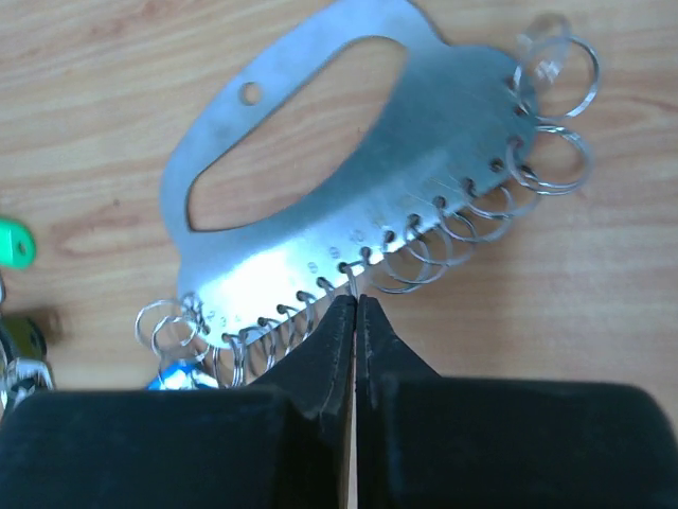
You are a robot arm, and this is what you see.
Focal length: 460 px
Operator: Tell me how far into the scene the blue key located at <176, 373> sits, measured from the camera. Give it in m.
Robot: 0.194 m
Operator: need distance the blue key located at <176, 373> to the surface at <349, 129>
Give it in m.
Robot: 0.124 m
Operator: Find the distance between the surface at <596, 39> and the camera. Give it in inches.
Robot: 5.0 in
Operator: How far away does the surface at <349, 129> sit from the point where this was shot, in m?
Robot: 0.155 m
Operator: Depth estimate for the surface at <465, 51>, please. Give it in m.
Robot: 0.136 m
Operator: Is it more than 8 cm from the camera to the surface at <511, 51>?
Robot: Yes
